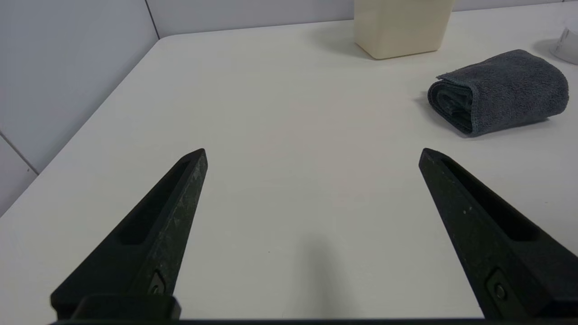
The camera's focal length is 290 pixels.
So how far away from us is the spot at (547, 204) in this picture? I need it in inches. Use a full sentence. The estimated depth of the spot at (547, 204) from the camera is 8in.
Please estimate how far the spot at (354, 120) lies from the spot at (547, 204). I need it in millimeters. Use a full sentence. A straight line from the spot at (354, 120) to the spot at (547, 204) would be 176mm long.
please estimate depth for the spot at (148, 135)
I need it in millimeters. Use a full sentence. Along the camera's viewing axis, the spot at (148, 135) is 324mm out.
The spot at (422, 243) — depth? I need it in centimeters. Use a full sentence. Measured from the camera, the spot at (422, 243) is 20cm away.
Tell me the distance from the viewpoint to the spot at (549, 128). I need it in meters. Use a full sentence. The distance between the lens and the spot at (549, 128) is 0.28m.
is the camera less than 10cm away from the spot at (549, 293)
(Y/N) Y
